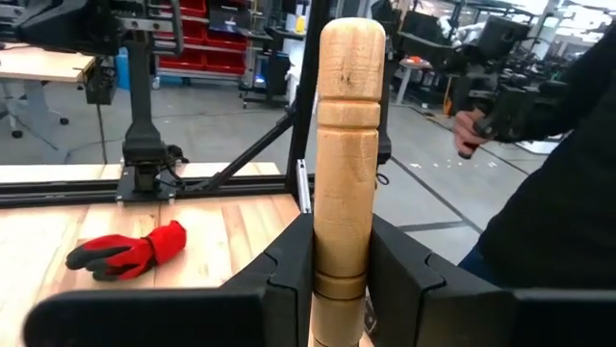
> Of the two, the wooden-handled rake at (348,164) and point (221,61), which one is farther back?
point (221,61)
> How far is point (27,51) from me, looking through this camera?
roughly 1.92 m
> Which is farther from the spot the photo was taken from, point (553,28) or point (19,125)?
point (553,28)
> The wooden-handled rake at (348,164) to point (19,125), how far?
roughly 3.54 m
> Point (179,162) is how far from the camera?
roughly 0.89 m
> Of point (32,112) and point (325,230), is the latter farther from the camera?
no
